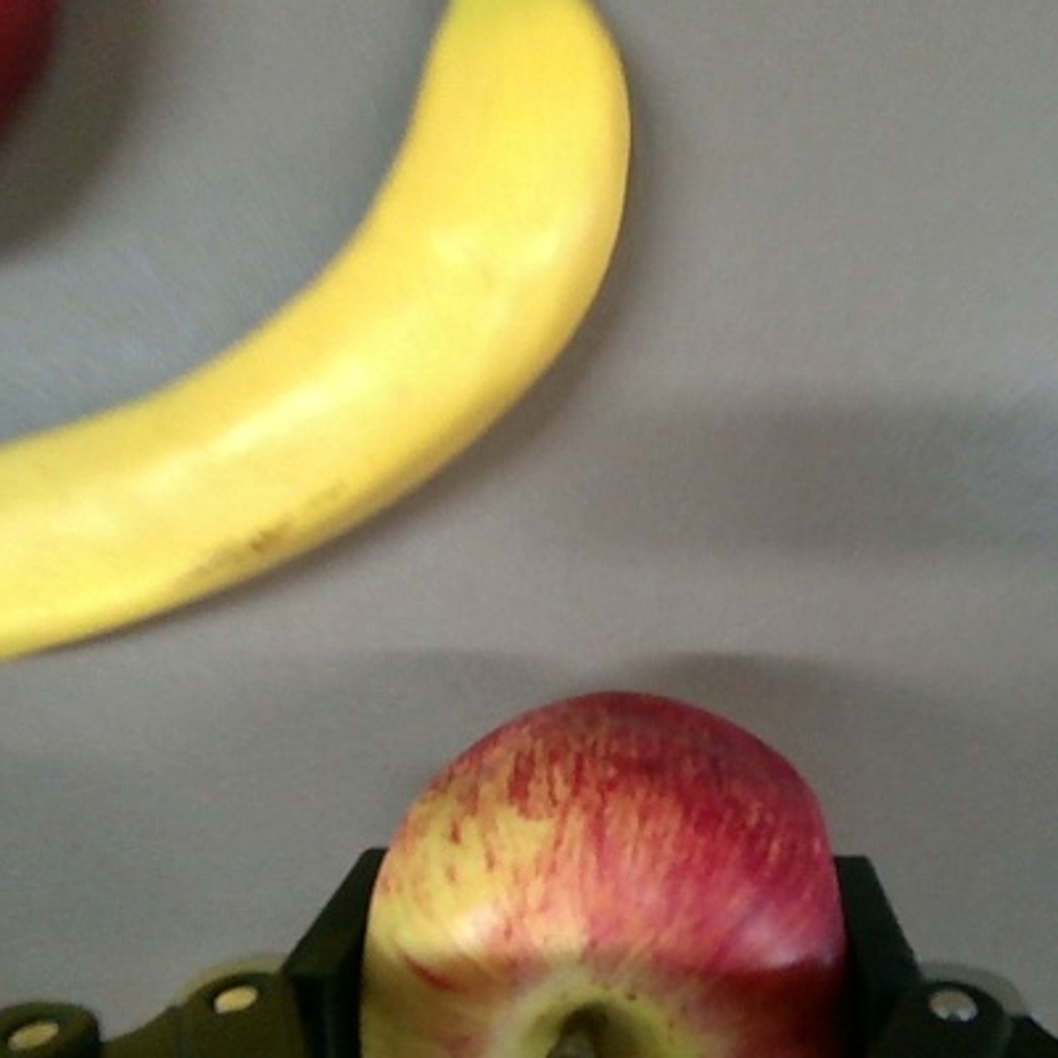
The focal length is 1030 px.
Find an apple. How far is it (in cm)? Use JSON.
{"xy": [605, 953], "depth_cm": 12.5}
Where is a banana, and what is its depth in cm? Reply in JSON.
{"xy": [72, 531], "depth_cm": 16.3}
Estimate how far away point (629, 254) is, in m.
0.197
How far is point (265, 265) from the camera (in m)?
0.196
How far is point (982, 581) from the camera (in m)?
0.205
